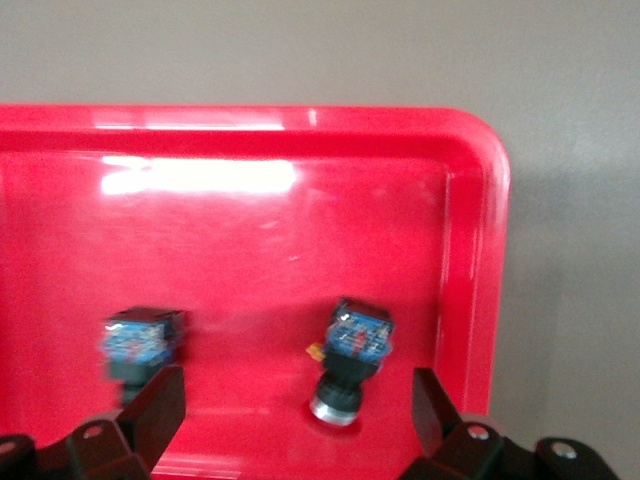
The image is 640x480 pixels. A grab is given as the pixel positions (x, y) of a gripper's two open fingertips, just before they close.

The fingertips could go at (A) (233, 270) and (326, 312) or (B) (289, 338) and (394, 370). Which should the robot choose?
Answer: B

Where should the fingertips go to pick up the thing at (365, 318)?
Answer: [[296, 331], [389, 369]]

